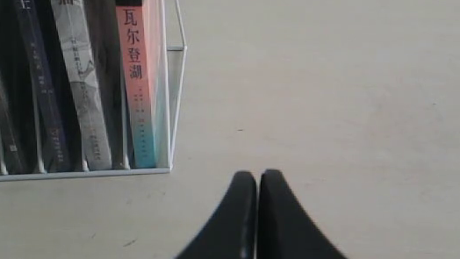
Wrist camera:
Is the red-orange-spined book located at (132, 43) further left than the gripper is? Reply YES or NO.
YES

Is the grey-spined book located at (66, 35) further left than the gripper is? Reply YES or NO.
YES

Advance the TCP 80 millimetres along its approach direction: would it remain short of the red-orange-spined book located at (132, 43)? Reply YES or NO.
YES

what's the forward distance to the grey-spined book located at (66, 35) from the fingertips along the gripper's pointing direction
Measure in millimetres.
169

